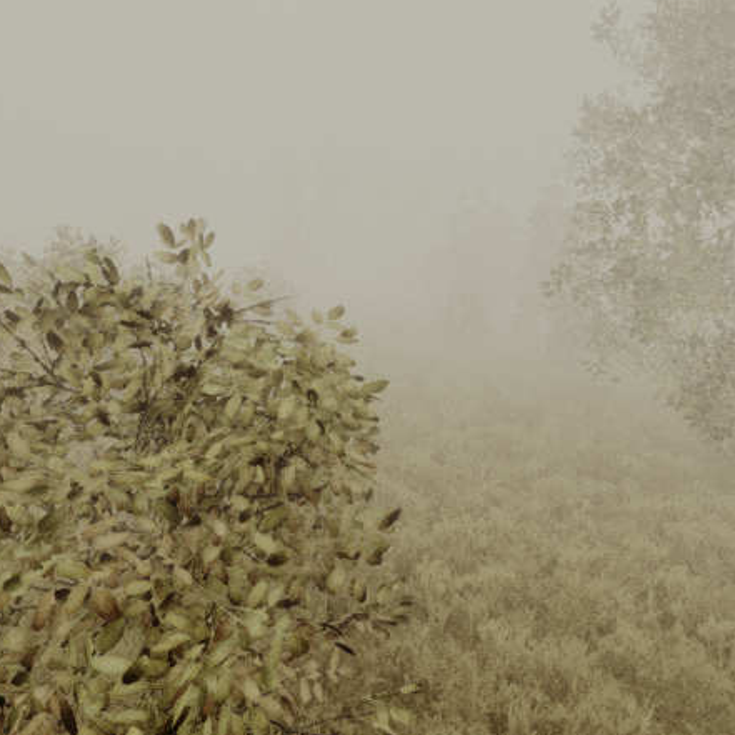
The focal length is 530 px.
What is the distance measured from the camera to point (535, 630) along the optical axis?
5.75 metres

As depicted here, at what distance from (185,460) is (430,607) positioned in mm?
4220

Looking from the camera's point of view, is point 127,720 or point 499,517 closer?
point 127,720

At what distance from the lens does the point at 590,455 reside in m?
9.94

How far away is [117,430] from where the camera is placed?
3.76 metres

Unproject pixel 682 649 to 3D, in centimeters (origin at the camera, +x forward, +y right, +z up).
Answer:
(515, 292, -259)

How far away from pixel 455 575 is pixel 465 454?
3960 millimetres

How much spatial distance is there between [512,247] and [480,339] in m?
15.9

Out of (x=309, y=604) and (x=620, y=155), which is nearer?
(x=309, y=604)

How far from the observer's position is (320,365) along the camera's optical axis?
3236 mm

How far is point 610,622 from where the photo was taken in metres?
5.98

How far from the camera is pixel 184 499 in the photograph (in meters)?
3.03

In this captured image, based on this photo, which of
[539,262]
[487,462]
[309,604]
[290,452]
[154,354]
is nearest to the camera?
[154,354]

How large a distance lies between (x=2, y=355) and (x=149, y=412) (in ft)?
17.1

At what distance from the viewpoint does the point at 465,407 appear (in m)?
13.3

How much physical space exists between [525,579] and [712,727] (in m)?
1.97

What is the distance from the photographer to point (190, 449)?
277 centimetres

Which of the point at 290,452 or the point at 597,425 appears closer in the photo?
the point at 290,452

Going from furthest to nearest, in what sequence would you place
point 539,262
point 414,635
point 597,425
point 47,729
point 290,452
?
point 539,262 → point 597,425 → point 414,635 → point 290,452 → point 47,729

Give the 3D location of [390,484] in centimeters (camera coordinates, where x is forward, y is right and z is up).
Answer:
(790, 34, -167)

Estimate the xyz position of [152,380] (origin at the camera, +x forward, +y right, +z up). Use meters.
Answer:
(3.13, -1.26, -0.07)
